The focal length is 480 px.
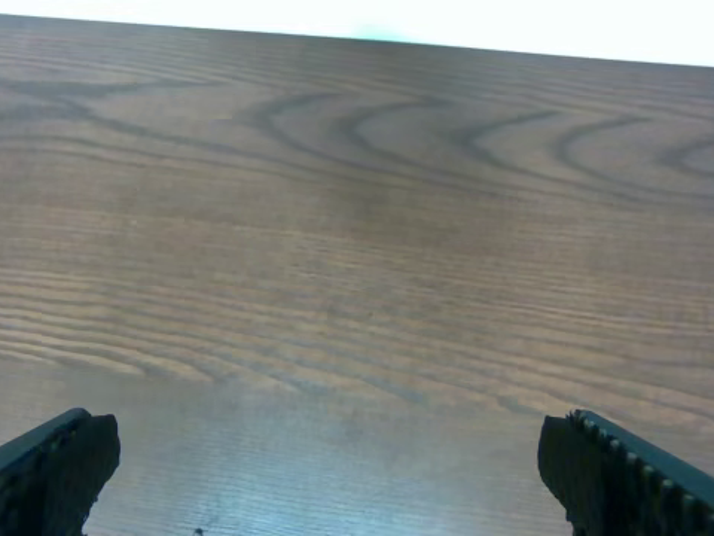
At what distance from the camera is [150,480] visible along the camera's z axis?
1.268 feet

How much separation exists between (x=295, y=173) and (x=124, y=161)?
16.7cm

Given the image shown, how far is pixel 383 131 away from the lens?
0.471 m

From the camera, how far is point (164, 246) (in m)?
0.435

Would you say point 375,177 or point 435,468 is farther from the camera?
point 375,177

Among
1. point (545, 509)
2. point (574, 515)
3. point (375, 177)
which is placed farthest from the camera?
point (375, 177)

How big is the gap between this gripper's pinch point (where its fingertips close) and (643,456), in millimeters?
54

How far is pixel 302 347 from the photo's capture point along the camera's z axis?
1.370ft

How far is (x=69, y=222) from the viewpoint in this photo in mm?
438

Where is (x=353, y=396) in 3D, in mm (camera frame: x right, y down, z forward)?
(-4, 109, 409)

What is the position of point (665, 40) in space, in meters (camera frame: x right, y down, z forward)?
(0.293, -0.216, 0.472)

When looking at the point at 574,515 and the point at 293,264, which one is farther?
the point at 293,264

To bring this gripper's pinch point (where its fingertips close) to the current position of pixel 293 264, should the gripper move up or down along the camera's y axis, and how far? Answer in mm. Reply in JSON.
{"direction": "up", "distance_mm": 37}

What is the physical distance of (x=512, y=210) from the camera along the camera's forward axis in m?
0.455

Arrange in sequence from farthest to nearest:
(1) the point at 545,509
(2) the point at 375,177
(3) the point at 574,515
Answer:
(2) the point at 375,177 → (1) the point at 545,509 → (3) the point at 574,515

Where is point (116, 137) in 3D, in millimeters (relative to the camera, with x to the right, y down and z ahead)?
(-236, -128, 461)

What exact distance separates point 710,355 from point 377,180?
327 mm

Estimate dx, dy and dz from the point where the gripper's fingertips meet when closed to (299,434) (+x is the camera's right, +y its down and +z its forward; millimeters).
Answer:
(-42, 104, 305)

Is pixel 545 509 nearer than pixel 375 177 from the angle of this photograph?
Yes

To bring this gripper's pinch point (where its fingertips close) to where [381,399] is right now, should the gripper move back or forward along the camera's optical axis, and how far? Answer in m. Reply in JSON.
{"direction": "forward", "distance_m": 0.314}

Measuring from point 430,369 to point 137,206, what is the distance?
307 mm

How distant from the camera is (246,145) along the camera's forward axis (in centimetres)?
46.3

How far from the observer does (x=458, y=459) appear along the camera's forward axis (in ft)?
1.312

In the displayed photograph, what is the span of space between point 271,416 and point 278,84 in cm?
31.8

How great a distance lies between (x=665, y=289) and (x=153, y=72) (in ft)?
1.738

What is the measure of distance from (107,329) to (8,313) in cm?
9.4

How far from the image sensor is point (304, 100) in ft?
1.563
